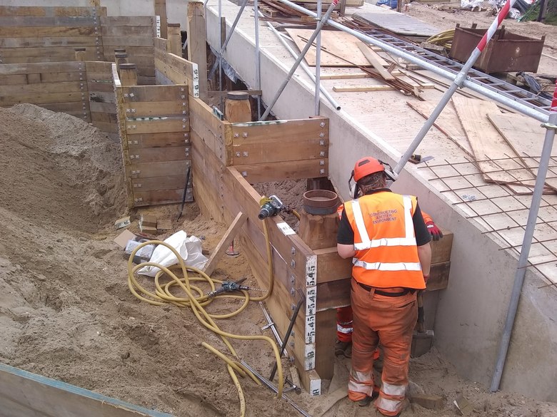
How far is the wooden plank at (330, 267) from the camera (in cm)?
401.2
